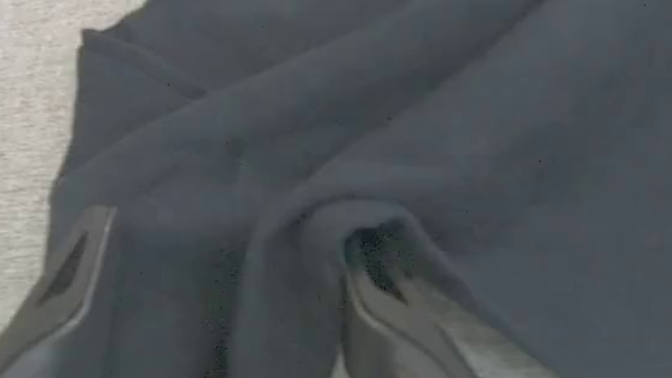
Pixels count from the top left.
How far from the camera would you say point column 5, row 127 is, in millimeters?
151 mm
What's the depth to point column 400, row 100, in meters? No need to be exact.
0.14 m
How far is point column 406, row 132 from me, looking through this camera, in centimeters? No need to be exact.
12 cm
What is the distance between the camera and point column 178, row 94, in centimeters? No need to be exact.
14 cm
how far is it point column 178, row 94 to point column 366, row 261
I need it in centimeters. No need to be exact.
7 cm
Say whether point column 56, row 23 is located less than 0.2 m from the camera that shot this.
yep
